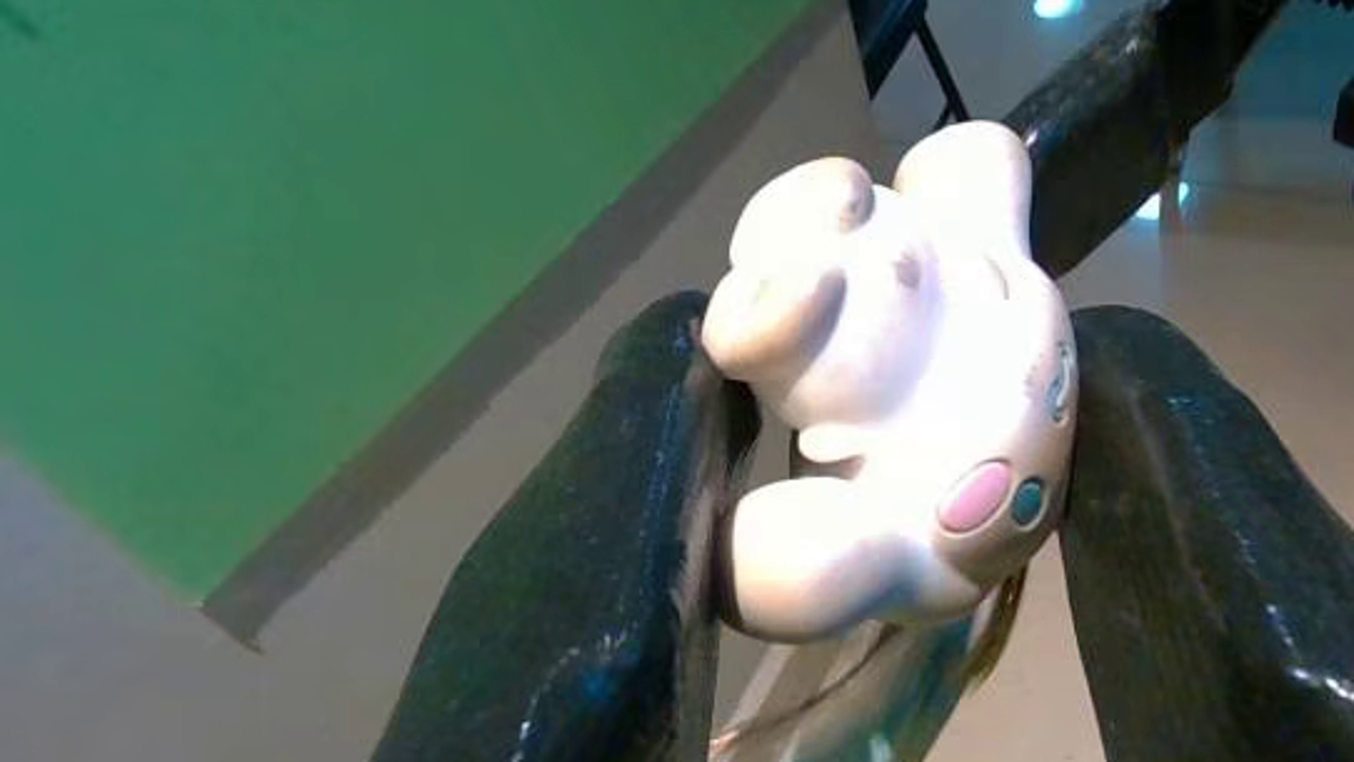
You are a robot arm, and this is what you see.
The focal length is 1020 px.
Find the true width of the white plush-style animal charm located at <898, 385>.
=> 2.7 centimetres.
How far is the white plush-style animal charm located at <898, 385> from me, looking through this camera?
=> 8.4 centimetres.
